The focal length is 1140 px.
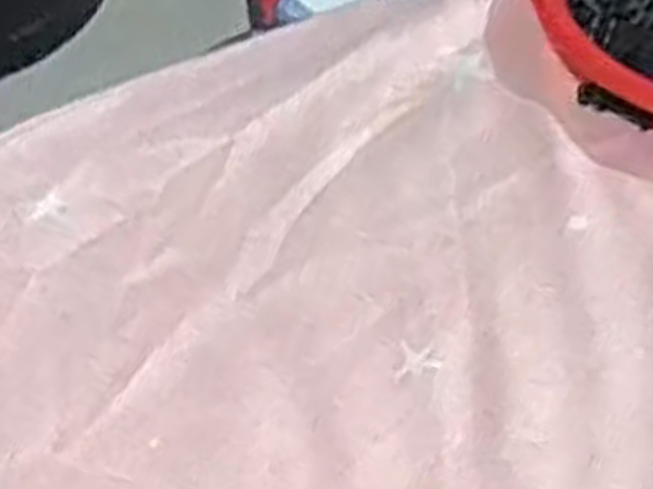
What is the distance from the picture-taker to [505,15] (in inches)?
17.15

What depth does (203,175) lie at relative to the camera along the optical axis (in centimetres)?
38.6

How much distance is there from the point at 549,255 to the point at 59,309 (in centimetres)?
15.1

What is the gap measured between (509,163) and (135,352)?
140 millimetres

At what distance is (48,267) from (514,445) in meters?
0.155

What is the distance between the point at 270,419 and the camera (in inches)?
12.53

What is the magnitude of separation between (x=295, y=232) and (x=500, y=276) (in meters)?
0.067

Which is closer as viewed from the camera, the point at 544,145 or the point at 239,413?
the point at 239,413

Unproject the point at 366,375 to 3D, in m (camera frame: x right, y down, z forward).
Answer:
(0.011, 0.038, 0.328)

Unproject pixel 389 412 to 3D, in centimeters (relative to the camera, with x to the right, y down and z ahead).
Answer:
(1.8, 4.7, 31.8)

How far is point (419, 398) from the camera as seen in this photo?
0.322m

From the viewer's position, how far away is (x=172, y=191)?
15.04 inches

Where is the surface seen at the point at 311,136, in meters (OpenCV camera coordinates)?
(-0.005, -0.036, 0.396)

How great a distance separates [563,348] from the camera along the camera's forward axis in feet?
1.084

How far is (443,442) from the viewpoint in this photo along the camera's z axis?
31.0cm

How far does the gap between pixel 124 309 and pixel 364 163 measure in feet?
0.313

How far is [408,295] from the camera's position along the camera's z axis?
1.145 ft

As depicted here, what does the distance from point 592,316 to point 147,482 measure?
138 mm

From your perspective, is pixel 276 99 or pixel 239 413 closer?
pixel 239 413

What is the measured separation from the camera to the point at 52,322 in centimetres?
34.8
